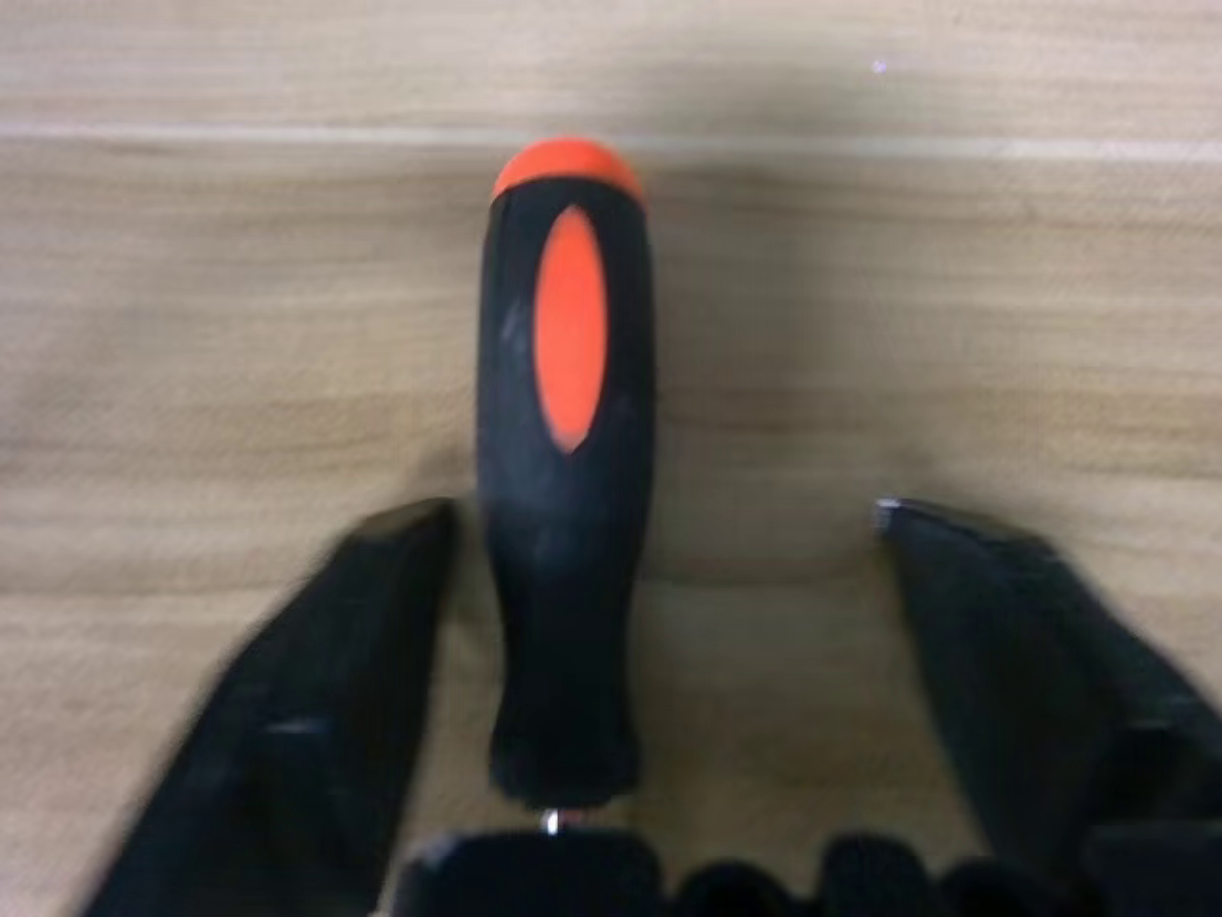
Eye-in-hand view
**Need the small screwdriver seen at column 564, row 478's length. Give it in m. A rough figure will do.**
0.09 m

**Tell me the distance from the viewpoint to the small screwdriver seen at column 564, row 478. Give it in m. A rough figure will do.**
0.09 m

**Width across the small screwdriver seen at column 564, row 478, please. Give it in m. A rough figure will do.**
0.02 m

